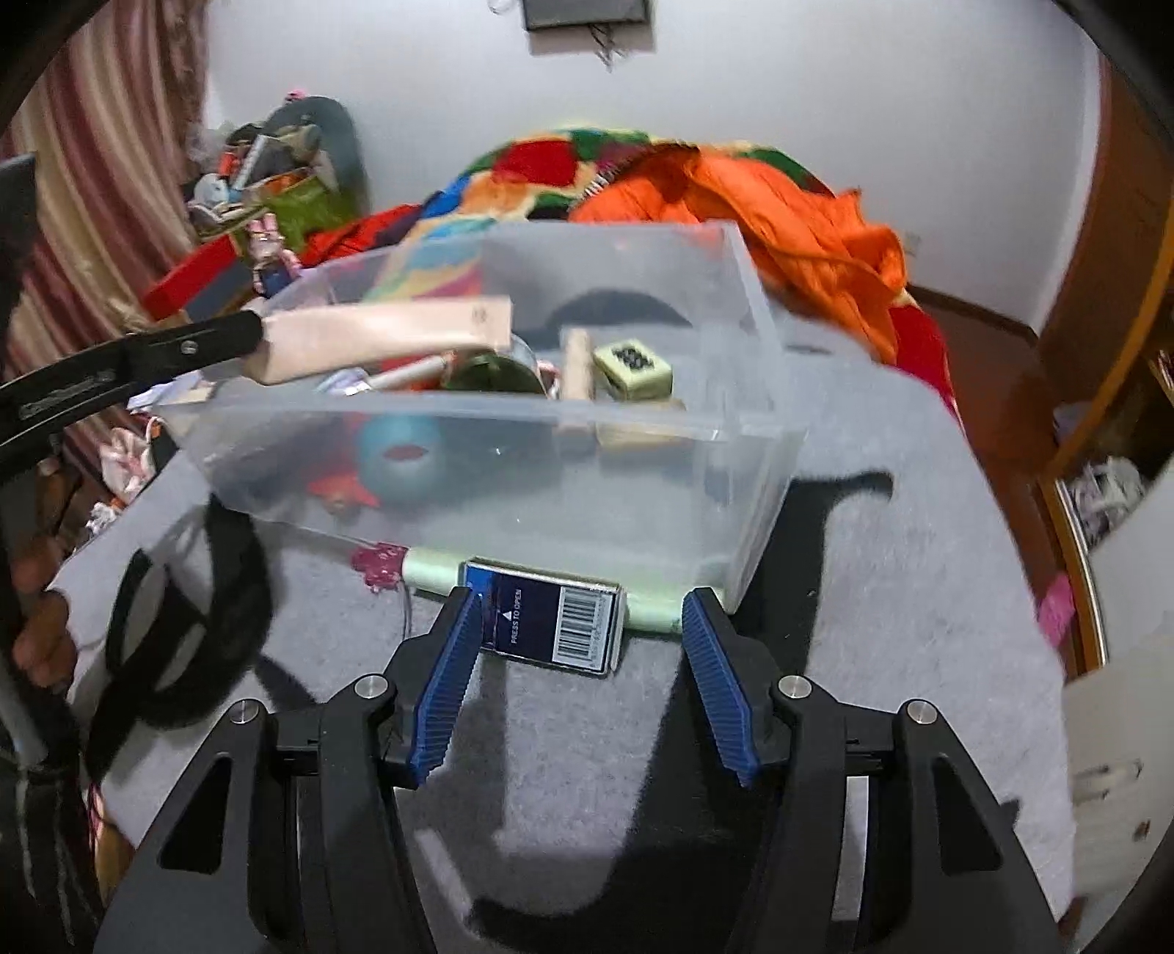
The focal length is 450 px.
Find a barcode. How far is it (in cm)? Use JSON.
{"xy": [580, 627], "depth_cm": 12.7}
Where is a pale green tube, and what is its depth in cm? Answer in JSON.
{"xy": [434, 573], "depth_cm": 14.4}
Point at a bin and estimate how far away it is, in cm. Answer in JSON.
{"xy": [734, 470], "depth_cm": 8.9}
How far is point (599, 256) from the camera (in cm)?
20.9
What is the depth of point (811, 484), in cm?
16.7
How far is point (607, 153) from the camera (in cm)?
64.7
